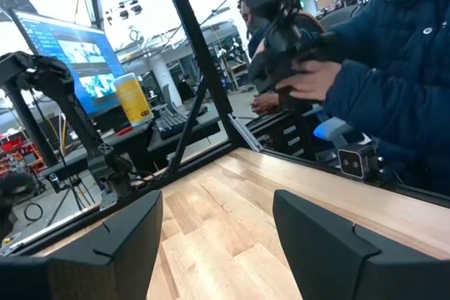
fingertip distance (the blue jacket at (393, 95)) (mm): 397
